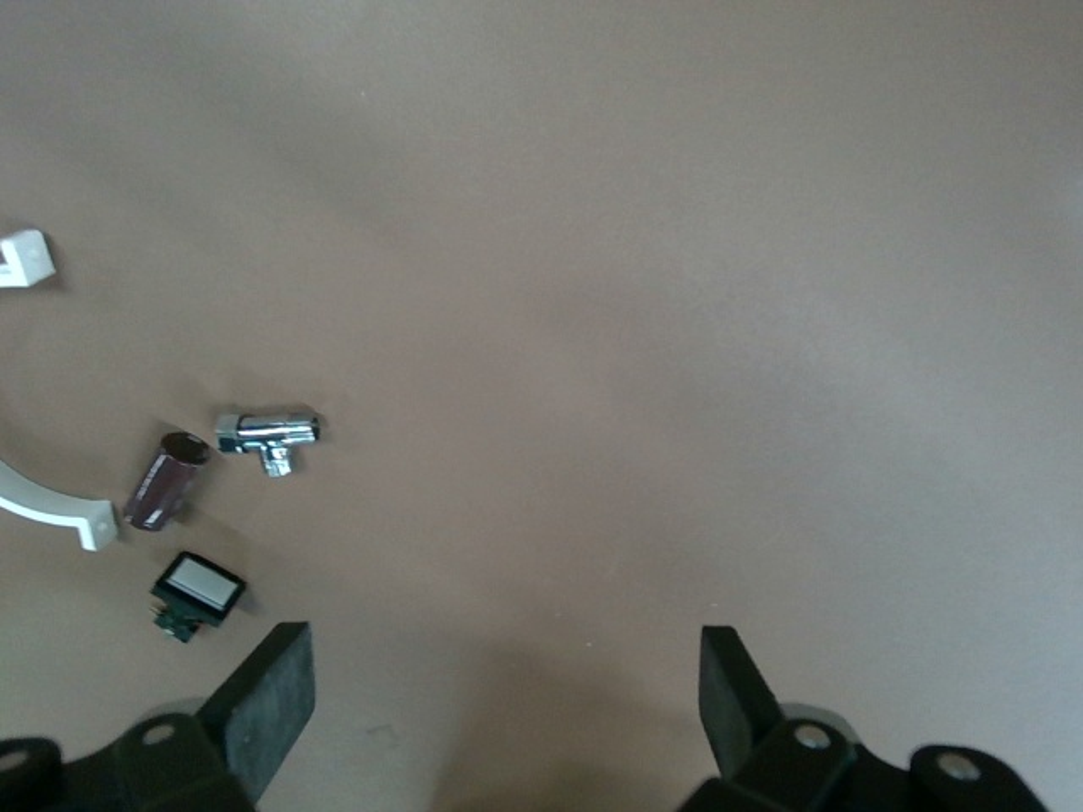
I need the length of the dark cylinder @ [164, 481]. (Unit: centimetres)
Roughly 6.7 centimetres at its longest.
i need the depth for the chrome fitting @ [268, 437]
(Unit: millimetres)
I'd say 396 millimetres.
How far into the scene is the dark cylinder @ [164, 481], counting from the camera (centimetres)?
Maybe 40.0 centimetres.
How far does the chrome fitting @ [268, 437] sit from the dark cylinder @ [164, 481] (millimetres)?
Straight line: 72 millimetres.
